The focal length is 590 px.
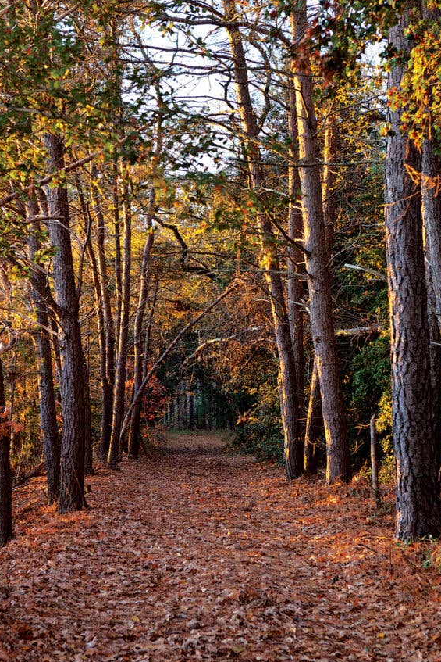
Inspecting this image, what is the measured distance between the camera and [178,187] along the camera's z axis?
169 inches

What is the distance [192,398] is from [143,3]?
4156 cm

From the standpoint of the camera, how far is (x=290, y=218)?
15756mm

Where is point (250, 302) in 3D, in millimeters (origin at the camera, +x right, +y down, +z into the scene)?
(936, -891, 18247)

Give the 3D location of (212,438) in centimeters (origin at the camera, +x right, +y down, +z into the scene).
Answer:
(-55, 746, 4083)

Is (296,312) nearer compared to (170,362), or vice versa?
(296,312)

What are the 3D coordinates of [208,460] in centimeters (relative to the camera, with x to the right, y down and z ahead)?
(-54, 560, 2547)

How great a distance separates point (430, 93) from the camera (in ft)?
18.4

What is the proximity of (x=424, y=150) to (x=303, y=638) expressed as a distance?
707cm

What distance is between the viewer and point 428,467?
789 centimetres

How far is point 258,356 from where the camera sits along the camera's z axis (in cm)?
2085

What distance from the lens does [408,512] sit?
7.93 m

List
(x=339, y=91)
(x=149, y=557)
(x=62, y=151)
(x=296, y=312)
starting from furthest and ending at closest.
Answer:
(x=296, y=312)
(x=62, y=151)
(x=149, y=557)
(x=339, y=91)

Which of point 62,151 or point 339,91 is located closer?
point 339,91

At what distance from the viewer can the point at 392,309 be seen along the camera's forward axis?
8142 mm

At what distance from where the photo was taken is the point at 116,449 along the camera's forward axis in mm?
18486

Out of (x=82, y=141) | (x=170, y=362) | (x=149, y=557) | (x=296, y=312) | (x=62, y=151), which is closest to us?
(x=82, y=141)

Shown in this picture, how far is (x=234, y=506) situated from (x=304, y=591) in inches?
247

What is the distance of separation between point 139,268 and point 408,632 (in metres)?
18.9

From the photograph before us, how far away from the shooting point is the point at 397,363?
26.5 ft

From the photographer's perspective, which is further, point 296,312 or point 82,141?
point 296,312

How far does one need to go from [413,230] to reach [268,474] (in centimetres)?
1251

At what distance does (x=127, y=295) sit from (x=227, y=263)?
5240 millimetres
